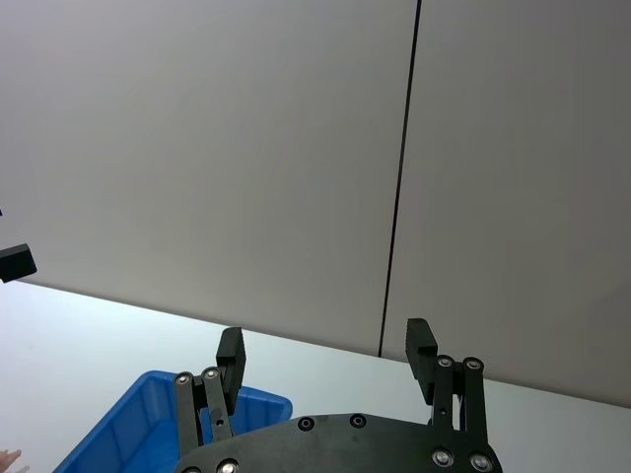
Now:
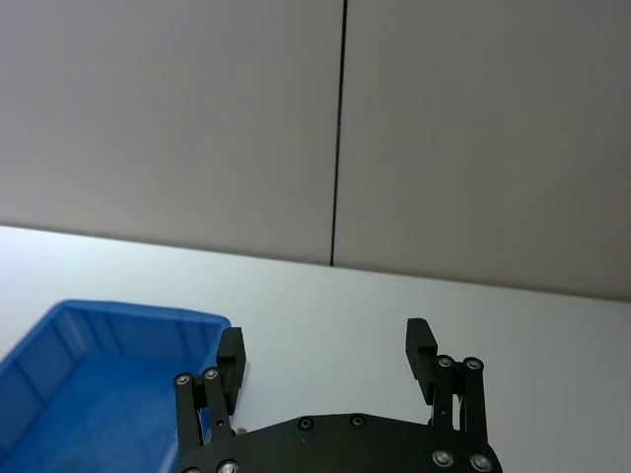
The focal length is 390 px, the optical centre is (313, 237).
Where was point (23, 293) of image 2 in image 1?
[107, 360]
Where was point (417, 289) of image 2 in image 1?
hidden
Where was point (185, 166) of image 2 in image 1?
[256, 257]
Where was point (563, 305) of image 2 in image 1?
[617, 417]
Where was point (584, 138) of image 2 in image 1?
[619, 255]
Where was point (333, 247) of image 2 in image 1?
[382, 340]
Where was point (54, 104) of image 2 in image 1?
[157, 202]
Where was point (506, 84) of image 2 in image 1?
[542, 206]
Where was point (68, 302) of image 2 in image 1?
[154, 372]
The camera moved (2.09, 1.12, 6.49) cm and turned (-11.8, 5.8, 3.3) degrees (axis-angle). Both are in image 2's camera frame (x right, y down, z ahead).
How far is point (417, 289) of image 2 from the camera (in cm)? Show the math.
Match in image 1: hidden, so can't triangulate
Depth ~ 50.7 cm
